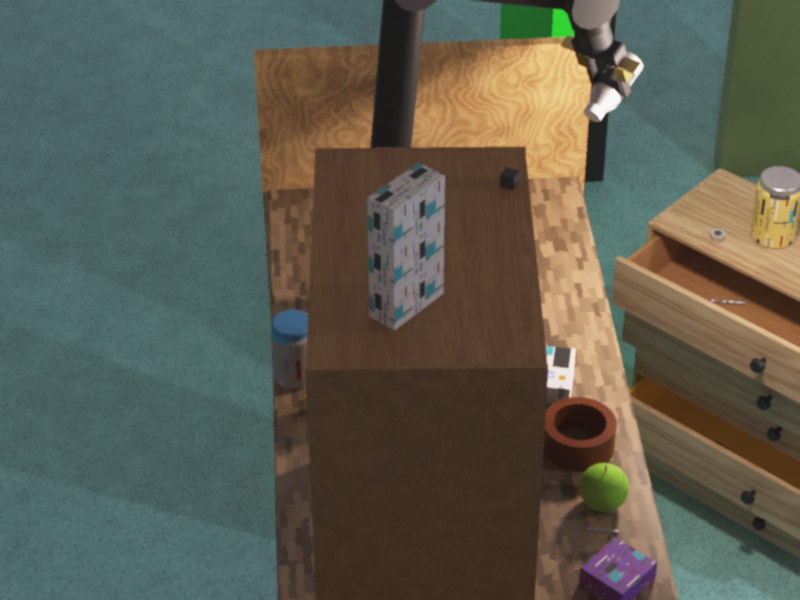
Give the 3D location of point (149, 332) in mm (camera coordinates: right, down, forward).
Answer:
(-565, 73, 4290)

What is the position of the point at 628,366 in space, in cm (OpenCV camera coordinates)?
(50.4, 14.7, 419.3)

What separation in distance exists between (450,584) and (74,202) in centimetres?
259.7

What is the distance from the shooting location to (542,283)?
303.5 centimetres

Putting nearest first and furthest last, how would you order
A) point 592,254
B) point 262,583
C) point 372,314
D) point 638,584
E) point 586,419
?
point 372,314 < point 638,584 < point 586,419 < point 592,254 < point 262,583

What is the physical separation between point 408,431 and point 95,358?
7.231 ft

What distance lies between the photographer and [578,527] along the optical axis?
8.606 feet

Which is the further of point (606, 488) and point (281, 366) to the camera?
point (281, 366)

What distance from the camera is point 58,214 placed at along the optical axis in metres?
4.632

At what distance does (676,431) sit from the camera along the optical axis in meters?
3.704

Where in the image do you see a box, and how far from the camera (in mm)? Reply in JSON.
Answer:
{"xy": [618, 571], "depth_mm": 2521}

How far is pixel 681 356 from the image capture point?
3.594 metres

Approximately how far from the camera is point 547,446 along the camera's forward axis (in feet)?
8.904

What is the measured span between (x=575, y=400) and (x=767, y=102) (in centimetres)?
204.6

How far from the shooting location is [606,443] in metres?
2.689

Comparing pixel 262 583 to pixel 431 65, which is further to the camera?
pixel 262 583

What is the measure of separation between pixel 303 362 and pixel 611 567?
22.56 inches

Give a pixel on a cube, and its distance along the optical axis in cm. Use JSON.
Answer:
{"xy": [509, 178], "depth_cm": 231.1}

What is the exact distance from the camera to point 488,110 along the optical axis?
3.159 meters
